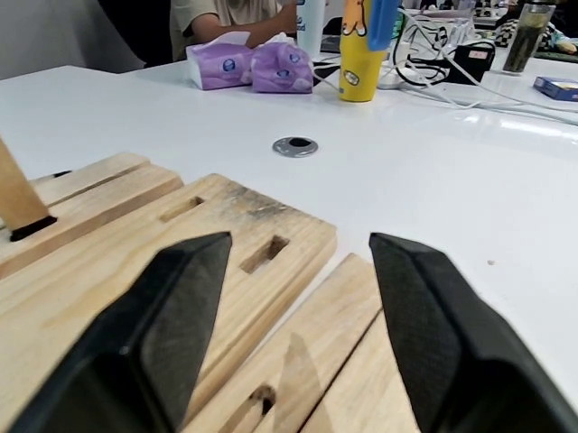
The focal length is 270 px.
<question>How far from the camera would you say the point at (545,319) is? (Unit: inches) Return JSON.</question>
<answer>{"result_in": 6.4}</answer>
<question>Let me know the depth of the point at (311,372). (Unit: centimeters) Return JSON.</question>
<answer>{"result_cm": 12.1}</answer>
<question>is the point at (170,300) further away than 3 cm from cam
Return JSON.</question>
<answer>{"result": true}</answer>
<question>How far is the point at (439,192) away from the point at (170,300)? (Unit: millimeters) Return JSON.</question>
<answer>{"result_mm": 276}</answer>
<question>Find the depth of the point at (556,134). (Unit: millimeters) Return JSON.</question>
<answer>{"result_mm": 391}</answer>
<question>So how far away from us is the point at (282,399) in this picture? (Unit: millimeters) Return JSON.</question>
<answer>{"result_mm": 113}</answer>
